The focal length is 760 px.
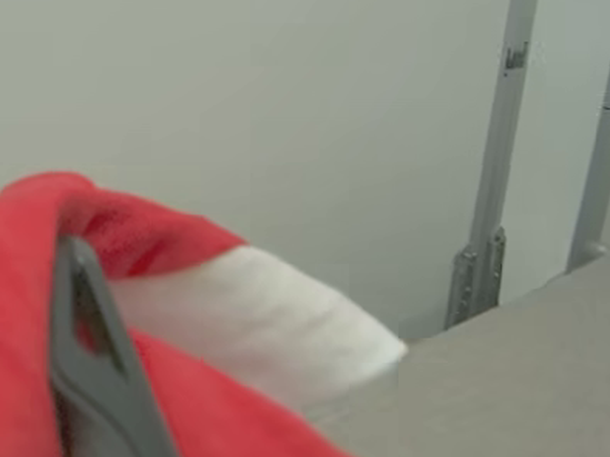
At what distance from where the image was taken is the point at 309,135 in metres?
0.851

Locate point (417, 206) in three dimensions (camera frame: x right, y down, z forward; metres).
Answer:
(0.133, -0.029, 1.055)

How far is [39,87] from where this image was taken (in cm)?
58.4

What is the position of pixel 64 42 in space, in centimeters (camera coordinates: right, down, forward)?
(-18.8, -15.2, 58.7)

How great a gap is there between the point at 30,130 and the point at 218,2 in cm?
21.5

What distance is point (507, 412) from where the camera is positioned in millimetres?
605

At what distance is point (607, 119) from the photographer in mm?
1043

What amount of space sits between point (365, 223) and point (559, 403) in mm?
403

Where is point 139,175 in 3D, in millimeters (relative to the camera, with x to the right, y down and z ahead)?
(-148, -49, 693)

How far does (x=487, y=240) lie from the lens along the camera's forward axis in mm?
1167

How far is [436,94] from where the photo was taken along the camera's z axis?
39.18 inches

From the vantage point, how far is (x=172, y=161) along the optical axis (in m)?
0.719

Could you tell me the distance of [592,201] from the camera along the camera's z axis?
1.073 meters

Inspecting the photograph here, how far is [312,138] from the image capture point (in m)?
0.856
